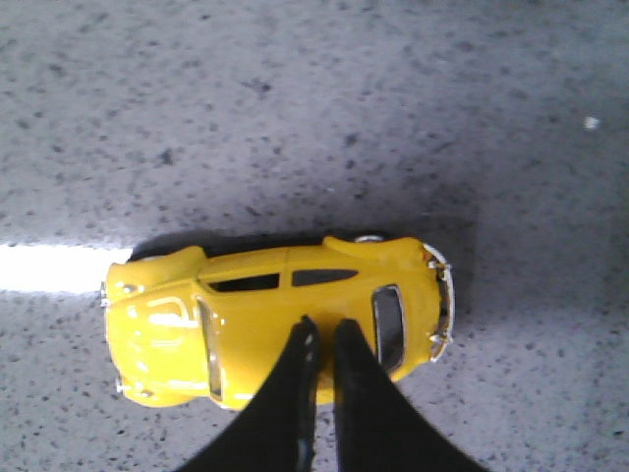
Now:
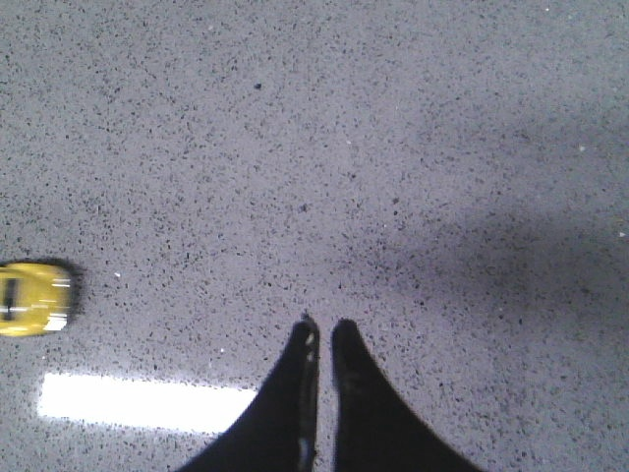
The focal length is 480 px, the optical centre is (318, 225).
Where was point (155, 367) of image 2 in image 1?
out of view
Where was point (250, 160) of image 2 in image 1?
[38, 54]
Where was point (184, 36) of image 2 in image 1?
out of view
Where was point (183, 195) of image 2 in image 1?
out of view
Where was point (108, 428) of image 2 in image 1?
out of view
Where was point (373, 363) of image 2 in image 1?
on the gripper
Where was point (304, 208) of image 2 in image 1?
[167, 160]
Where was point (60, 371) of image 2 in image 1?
out of view
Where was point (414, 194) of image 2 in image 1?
[385, 127]
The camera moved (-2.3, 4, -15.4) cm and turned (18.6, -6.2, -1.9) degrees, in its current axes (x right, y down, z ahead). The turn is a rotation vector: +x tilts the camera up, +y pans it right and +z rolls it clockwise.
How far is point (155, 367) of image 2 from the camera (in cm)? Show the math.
In image 1: out of view, so can't triangulate
Depth by eye ≈ 30.8 cm
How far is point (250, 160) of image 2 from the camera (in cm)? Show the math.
In image 1: (38, 54)
Lens distortion: small
With the camera's turn undone = (38, 54) rotated by (-18.6, 6.2, 1.9) degrees = (120, 214)
Disparity in x = 120 - 250 = -130 px
Pixels from centre = 120 - 318 = -198 px
Depth = (focal length * move right - pixels from centre * move ahead) / disparity = (480 * (-2.3) - (-198) * (-15.4)) / (-130) = (-1104 - 3049.2) / (-130) = -4153.2 / (-130) = 31.9 cm
